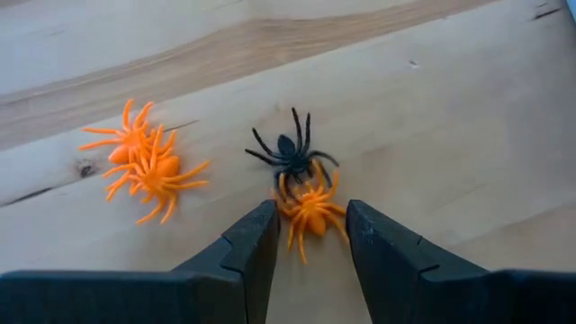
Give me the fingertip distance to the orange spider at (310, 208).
0.4 inches
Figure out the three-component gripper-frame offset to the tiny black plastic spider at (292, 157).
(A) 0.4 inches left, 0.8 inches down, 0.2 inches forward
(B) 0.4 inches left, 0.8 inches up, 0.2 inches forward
B
